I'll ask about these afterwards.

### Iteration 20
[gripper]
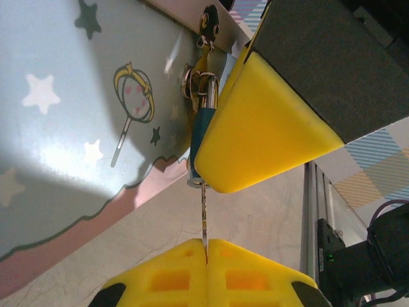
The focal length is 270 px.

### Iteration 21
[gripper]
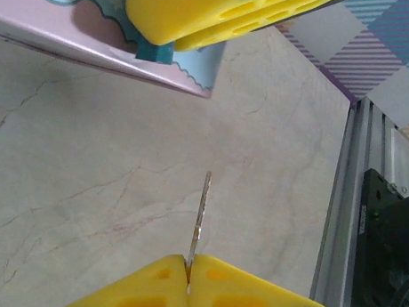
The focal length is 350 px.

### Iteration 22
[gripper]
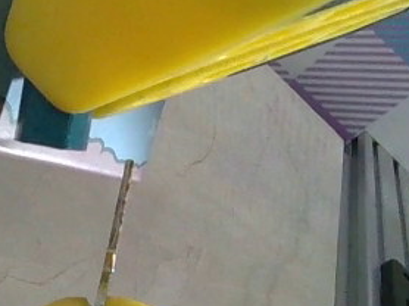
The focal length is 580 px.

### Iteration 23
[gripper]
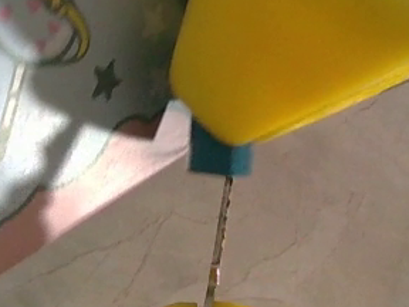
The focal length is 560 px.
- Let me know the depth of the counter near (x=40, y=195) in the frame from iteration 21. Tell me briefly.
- Approximately 7.4 inches.
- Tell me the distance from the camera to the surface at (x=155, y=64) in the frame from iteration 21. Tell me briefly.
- Roughly 5.0 inches from the viewpoint.
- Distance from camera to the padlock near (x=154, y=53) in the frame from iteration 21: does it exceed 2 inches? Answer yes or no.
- Yes.
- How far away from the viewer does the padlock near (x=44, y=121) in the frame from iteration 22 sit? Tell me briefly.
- Close to 3.1 inches.
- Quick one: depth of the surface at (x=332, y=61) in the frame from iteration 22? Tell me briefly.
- 24.7 inches or so.
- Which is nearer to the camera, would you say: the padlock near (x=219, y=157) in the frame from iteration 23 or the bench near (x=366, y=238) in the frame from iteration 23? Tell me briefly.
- The padlock is closer to the camera.
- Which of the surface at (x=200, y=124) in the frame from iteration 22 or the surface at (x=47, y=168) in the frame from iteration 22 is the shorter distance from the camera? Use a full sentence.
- The surface at (x=47, y=168) in the frame from iteration 22 is nearer.
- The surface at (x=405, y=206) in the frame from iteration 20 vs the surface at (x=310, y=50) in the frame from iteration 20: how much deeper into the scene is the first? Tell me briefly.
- Just about 9.9 inches.
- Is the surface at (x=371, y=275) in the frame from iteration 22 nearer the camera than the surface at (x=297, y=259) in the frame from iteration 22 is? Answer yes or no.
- No.
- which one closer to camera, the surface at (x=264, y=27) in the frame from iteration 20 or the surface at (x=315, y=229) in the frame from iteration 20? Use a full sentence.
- Pretty sure it's the surface at (x=264, y=27) in the frame from iteration 20.
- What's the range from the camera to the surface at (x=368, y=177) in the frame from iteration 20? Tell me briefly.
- About 24.5 inches.
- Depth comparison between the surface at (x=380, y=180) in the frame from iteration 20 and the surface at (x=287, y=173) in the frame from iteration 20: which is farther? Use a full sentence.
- My answer is the surface at (x=380, y=180) in the frame from iteration 20.
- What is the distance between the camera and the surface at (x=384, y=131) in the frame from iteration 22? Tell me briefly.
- The depth is 25.6 inches.
